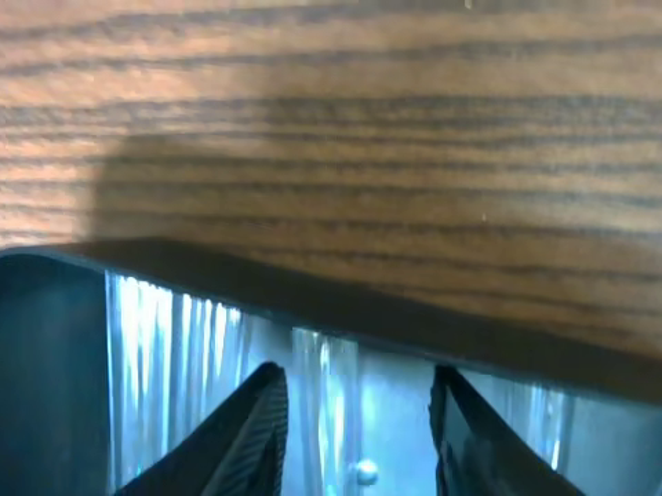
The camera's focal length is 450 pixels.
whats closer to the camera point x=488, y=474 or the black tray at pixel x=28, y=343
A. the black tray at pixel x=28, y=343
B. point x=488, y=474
B. point x=488, y=474
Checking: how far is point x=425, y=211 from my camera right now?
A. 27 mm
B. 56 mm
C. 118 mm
C. 118 mm
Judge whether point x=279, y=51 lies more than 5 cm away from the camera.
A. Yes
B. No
A. Yes
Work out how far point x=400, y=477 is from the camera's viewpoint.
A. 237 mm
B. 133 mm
B. 133 mm
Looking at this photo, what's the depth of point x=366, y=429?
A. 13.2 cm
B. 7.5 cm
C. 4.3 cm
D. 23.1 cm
A. 13.2 cm
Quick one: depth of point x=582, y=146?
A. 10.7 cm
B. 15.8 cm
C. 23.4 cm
A. 10.7 cm
